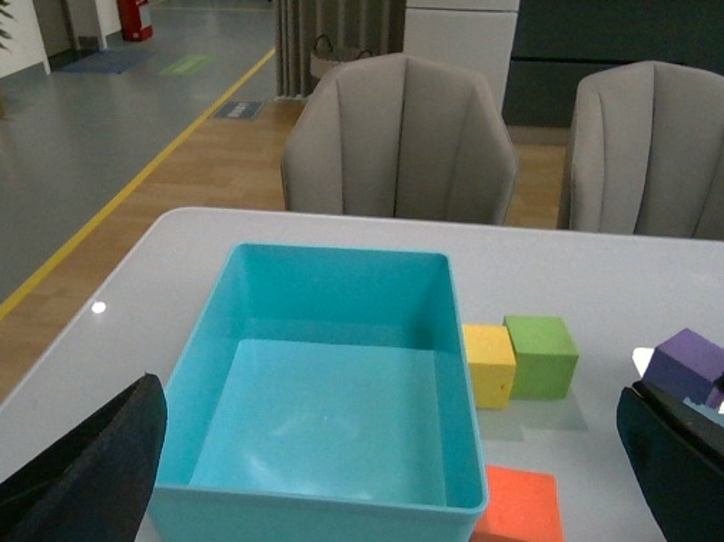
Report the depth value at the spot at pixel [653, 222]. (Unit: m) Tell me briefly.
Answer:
It's roughly 1.042 metres from the lens.
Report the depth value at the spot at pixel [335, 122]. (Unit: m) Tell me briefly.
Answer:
It's roughly 0.988 metres from the lens.
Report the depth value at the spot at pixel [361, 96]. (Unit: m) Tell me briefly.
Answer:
It's roughly 0.987 metres from the lens.
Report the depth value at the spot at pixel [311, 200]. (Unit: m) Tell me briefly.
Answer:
It's roughly 1.010 metres from the lens.
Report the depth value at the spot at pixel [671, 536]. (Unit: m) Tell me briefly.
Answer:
It's roughly 0.091 metres from the lens.
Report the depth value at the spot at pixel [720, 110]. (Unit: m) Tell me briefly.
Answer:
It's roughly 1.004 metres from the lens.
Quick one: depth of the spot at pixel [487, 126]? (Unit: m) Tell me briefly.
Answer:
Its depth is about 0.978 metres.
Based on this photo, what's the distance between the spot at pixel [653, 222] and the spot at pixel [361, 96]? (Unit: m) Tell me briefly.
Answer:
Somewhere around 0.567 metres.
